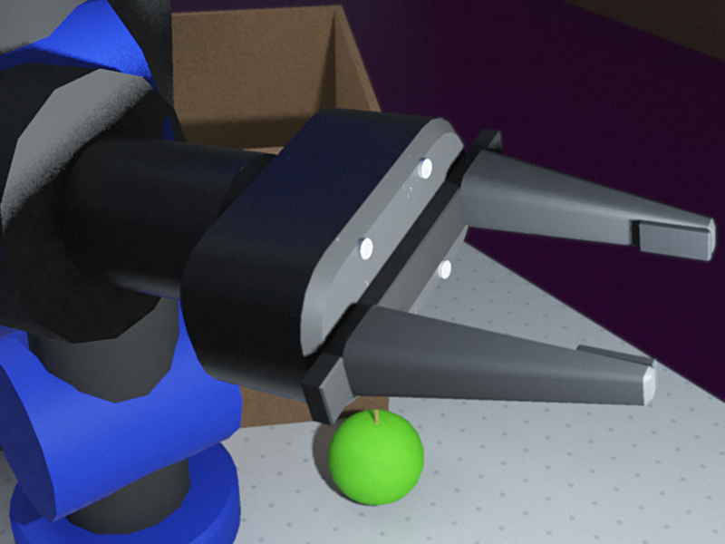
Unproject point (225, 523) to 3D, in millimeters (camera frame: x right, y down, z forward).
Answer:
(-84, 154, 658)

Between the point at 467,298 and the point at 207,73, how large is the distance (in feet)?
0.949

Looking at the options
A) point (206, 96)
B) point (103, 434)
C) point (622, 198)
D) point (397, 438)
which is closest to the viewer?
point (622, 198)

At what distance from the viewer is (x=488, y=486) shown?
72.6 cm

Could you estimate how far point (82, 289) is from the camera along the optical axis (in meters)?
0.321

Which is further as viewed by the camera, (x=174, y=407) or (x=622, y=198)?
(x=174, y=407)

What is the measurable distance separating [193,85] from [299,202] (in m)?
0.659

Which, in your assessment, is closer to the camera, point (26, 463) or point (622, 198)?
point (622, 198)

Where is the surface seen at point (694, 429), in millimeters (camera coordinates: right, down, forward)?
(240, 114, 774)

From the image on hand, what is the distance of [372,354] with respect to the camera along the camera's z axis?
0.790 feet

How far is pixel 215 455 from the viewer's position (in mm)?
701

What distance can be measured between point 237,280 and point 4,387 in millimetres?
377

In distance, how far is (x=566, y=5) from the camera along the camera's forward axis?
14.238 ft

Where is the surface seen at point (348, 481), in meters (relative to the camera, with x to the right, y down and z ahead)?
(-0.009, 0.134, 0.685)

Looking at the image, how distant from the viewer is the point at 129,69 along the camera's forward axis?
339 millimetres

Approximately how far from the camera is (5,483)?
28.69 inches

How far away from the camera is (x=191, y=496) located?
26.38 inches

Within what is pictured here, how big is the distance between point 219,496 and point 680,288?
2140mm

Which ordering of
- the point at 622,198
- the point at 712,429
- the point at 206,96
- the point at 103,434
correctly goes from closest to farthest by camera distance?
the point at 622,198 < the point at 103,434 < the point at 712,429 < the point at 206,96

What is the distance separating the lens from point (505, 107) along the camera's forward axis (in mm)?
3515

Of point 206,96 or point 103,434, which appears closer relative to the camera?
point 103,434

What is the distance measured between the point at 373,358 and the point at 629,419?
0.582 metres

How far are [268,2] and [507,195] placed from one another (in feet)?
13.985
